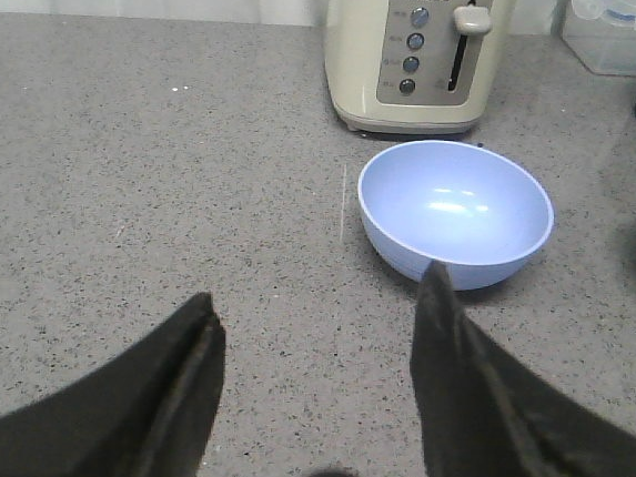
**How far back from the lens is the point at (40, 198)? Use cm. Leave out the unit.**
43.9

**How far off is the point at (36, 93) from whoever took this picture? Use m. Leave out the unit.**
0.553

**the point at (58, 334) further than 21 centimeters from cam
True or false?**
True.

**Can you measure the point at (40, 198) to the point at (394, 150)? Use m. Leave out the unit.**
0.282

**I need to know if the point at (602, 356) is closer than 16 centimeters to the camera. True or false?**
False.

